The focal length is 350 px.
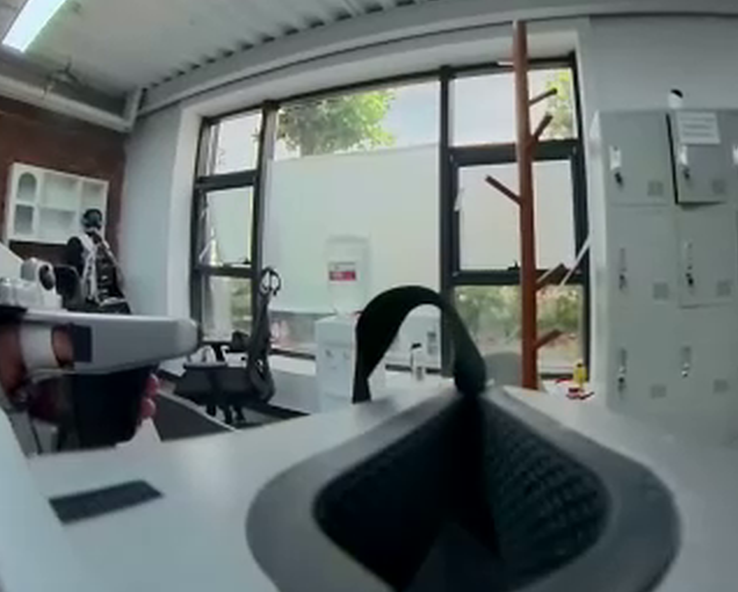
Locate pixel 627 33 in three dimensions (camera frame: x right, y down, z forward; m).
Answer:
(1.488, -1.564, 1.321)

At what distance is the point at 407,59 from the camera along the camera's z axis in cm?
211.5

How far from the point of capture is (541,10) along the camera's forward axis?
1468 millimetres

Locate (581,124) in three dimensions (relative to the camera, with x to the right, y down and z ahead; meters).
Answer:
(1.316, -1.074, 1.752)

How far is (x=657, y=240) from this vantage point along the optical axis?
110.6 centimetres

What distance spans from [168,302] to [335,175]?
2065mm

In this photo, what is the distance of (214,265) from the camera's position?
11.423 ft

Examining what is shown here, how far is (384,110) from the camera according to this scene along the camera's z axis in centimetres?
247.3

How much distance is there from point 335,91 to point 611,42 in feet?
7.08

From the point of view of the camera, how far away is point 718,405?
3.503 ft

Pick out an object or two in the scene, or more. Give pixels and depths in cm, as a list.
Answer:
- coat rack [523,200]: 60.3 cm

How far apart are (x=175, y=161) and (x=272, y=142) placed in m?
1.04

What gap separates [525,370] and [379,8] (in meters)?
2.53

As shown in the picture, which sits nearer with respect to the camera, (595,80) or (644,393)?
(644,393)

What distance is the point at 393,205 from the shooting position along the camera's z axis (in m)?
2.48

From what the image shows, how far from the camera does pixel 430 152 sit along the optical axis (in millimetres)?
2303

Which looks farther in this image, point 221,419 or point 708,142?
point 221,419

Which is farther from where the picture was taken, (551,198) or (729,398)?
(551,198)
